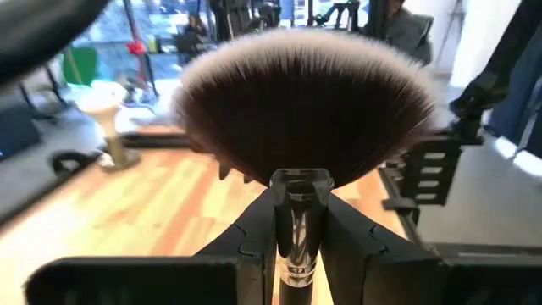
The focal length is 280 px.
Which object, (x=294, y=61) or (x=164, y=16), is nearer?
(x=294, y=61)

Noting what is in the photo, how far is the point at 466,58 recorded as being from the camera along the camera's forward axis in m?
3.491

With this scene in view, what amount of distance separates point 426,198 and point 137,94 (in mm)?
4373

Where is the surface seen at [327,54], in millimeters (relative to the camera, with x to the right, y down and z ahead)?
(16, -30, 82)

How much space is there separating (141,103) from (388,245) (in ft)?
15.322

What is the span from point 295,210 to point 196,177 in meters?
0.591

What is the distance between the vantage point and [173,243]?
451 mm

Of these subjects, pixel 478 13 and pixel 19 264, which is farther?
pixel 478 13

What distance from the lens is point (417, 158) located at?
0.714 metres

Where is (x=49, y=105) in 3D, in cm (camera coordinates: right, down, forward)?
(-327.4, -72.9, 398.1)

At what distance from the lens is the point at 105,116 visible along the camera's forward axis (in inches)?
25.72

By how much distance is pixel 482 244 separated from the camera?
1550 mm

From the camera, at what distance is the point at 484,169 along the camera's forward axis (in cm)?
225.4

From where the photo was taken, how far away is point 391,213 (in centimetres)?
48.6

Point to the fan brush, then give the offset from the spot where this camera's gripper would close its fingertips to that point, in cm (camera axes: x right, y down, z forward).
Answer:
(302, 101), offset (-0.1, -3.6, -2.2)

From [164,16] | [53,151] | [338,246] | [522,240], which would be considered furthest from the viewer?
[164,16]

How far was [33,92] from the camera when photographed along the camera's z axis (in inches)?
155.33

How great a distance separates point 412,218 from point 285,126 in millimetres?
473
